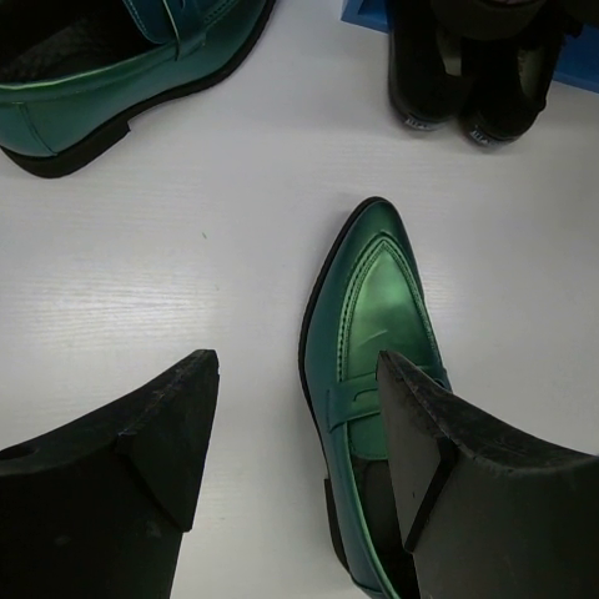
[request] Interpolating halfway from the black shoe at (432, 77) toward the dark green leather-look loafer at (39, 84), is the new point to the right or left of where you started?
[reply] left
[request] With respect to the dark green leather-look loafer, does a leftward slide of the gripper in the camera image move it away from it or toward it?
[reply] toward it
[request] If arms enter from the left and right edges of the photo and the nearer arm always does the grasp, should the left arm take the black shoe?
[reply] no
